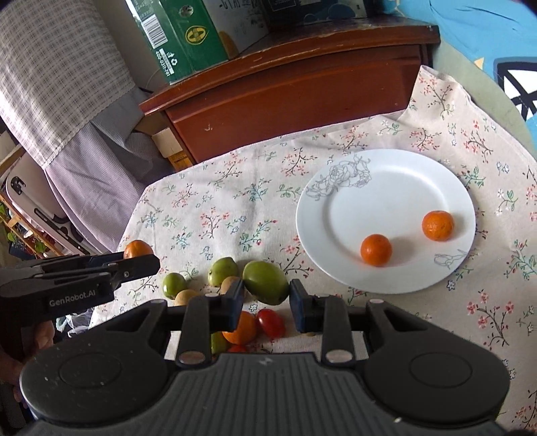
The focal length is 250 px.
Ignore everything else; how wide is the small red tomato at pixel (271, 323)? Reply in plain English.
In reality, the small red tomato at pixel (271, 323) is 0.8 inches wide.
Tell me how far into the scene the cloth at pixel (232, 205) sits, measured from the camera. Reply in plain English.
From the viewpoint of this photo, the cloth at pixel (232, 205) is 14.0 inches away.
For my lab report, what is the width of the green fruit at pixel (265, 280)? Reply in plain English.
The physical width of the green fruit at pixel (265, 280) comes out to 1.2 inches.
Depth estimate for the small red tomato at pixel (271, 323), please. Reply in plain English.
The camera depth at the small red tomato at pixel (271, 323) is 8.3 inches.
Pick the nearer of the white plate at pixel (368, 193) and the green fruit at pixel (265, 280). Reply in plain English.
Of the white plate at pixel (368, 193) and the green fruit at pixel (265, 280), the shallower in depth is the green fruit.
